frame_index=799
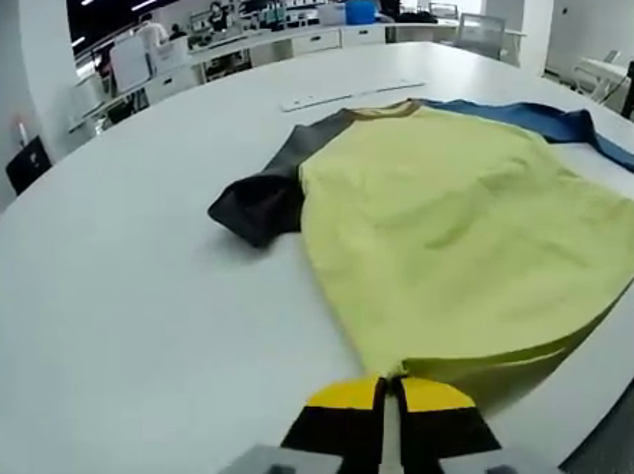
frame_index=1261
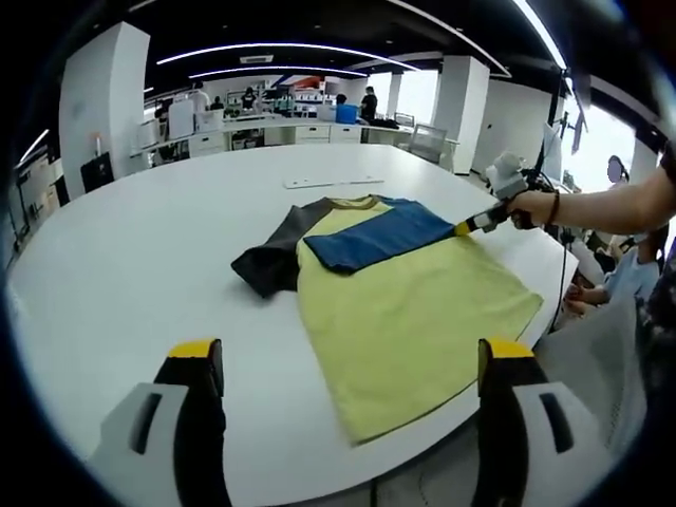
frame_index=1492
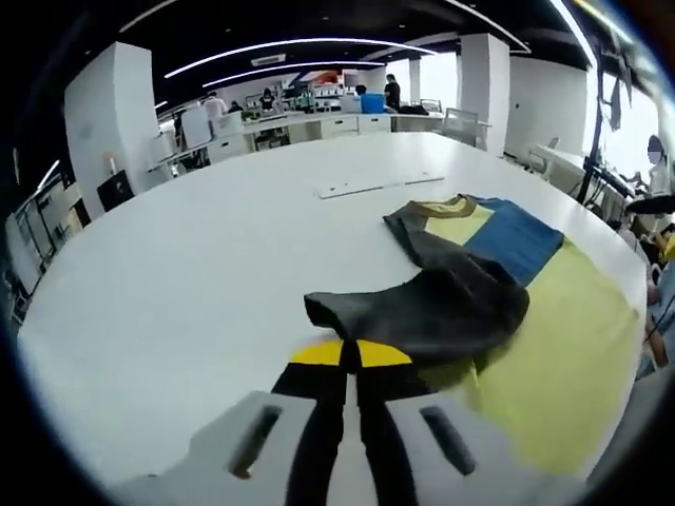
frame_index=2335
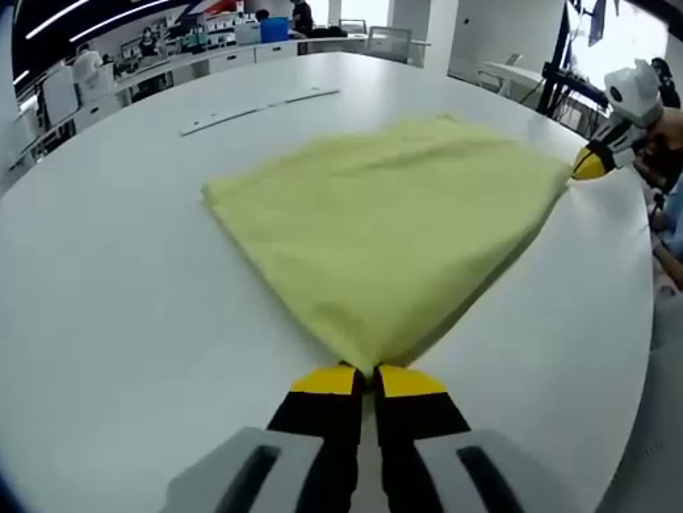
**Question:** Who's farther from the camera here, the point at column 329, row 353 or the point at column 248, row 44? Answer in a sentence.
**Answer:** The point at column 248, row 44 is deeper.

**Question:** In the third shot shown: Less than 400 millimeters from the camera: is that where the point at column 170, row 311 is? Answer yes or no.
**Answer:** Yes

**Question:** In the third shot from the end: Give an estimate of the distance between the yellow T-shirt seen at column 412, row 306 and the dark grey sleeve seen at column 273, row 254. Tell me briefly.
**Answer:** Estimated: 197 millimeters.

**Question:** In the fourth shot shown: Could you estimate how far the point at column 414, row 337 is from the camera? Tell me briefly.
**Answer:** Around 134 millimeters.

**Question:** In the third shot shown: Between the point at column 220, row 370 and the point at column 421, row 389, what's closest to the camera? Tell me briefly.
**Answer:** Going with the point at column 421, row 389.

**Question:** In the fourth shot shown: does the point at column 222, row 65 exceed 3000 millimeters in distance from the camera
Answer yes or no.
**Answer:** No

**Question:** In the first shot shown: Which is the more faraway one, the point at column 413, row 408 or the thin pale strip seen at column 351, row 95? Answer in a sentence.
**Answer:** The farther one is the thin pale strip seen at column 351, row 95.

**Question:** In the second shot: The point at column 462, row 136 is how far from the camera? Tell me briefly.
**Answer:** 3724 millimeters, roughly.

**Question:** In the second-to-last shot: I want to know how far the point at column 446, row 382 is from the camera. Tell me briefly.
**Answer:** Roughly 141 millimeters.

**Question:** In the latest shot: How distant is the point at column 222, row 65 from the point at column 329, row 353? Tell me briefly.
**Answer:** Just about 2397 millimeters.

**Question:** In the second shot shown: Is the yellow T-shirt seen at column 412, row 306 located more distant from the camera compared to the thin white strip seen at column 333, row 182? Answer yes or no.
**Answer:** No

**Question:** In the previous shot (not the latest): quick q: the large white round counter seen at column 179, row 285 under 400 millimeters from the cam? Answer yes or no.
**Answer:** Yes

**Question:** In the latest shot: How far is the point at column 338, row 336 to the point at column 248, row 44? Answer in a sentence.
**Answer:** It comes to 2980 millimeters.

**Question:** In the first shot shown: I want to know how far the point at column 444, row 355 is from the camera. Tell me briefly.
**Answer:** Roughly 152 millimeters.

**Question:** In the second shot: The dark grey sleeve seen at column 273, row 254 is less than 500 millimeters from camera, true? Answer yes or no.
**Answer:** Yes

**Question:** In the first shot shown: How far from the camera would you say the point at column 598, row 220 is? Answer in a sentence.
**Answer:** Its depth is about 201 millimeters.

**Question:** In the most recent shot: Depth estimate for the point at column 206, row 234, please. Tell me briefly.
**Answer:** Around 193 millimeters.

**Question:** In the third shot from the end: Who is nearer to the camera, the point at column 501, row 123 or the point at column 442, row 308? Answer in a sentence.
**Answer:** The point at column 442, row 308 is closer to the camera.

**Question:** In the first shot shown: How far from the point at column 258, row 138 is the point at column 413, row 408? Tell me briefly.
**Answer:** Looks like 443 millimeters.

